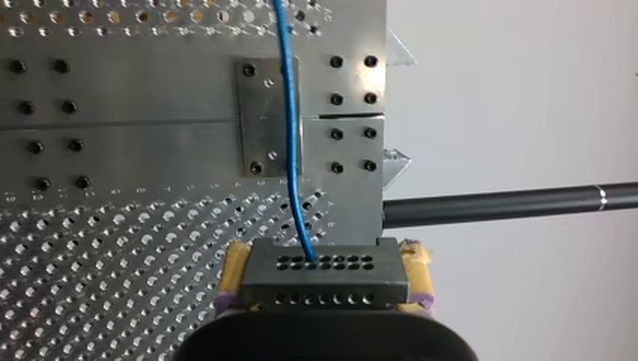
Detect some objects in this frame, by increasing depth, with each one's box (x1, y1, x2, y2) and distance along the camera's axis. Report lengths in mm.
gray metal plate: [0, 0, 387, 126]; 346 mm
gray metal plate: [235, 59, 302, 177]; 367 mm
gray metal plate: [0, 117, 382, 359]; 388 mm
black metal pole: [384, 184, 638, 229]; 468 mm

